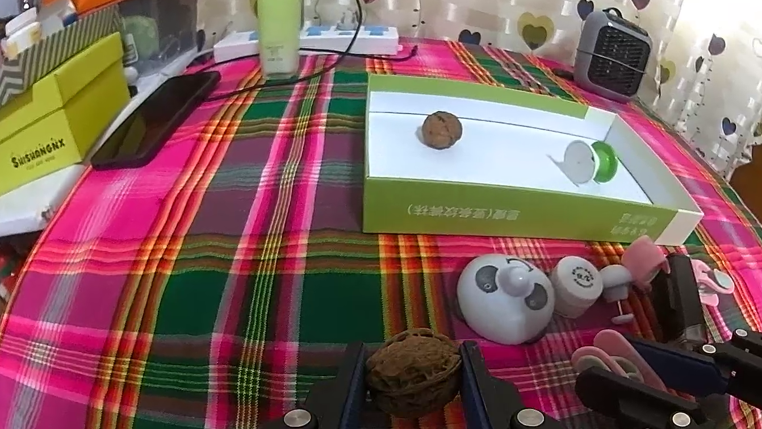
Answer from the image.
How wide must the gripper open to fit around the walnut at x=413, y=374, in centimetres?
About 3.0 centimetres, judging by the image.

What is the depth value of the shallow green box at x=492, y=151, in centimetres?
Estimated at 25.2 centimetres.

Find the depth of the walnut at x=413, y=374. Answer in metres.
Roughly 0.103 metres.

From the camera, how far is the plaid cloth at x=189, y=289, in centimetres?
Roughly 14.6 centimetres from the viewpoint.

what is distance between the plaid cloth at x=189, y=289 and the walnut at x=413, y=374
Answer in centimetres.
They're about 11.9 centimetres apart.

